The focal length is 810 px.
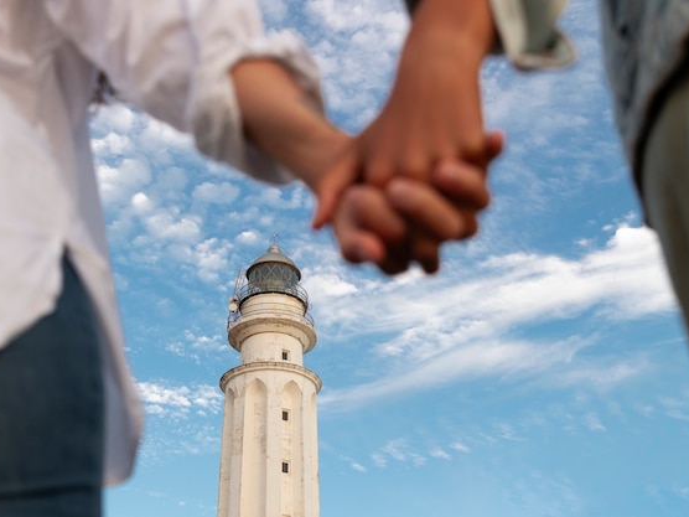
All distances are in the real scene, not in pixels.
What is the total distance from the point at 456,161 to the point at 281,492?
18780mm

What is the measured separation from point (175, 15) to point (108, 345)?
41 centimetres

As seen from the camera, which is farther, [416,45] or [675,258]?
[675,258]

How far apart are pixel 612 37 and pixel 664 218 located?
1.16ft

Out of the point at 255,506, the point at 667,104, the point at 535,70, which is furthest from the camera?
the point at 255,506

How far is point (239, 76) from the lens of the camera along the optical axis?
89cm

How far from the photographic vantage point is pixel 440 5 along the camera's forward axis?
90 cm

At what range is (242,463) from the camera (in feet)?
62.2

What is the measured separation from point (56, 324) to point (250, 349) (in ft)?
66.0

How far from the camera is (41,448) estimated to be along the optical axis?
80cm

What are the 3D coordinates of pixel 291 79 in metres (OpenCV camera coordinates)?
(-0.06, -0.21, 0.93)

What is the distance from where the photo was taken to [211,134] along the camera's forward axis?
912 mm

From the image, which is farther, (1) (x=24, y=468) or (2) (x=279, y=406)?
(2) (x=279, y=406)

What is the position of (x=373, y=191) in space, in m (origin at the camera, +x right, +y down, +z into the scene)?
(0.03, -0.06, 0.77)

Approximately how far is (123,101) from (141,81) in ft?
1.03

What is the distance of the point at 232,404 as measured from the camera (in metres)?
20.1

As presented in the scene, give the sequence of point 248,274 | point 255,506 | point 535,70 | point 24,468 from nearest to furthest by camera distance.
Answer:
point 24,468 < point 535,70 < point 255,506 < point 248,274

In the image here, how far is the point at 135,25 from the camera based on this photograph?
3.07 feet

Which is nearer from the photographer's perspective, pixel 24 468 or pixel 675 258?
pixel 24 468

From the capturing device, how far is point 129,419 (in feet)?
3.53

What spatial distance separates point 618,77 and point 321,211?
875 mm

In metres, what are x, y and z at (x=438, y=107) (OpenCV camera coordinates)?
(0.09, -0.15, 0.79)

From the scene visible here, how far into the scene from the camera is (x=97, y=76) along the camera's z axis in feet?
3.90
